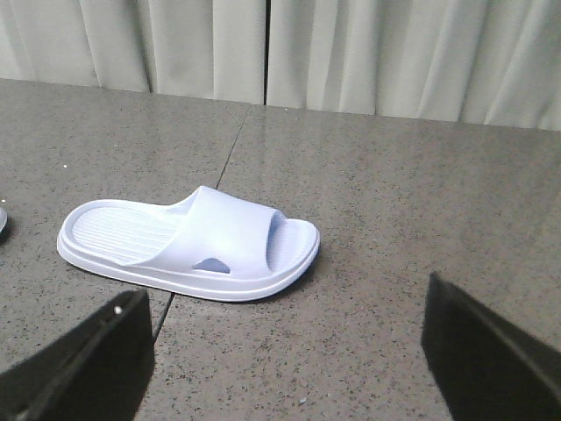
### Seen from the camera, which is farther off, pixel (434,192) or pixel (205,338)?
pixel (434,192)

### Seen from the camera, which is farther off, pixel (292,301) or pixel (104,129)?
pixel (104,129)

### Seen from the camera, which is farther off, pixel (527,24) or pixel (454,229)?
pixel (527,24)

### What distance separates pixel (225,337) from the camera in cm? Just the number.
34.3

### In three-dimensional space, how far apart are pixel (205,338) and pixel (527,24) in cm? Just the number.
62.9

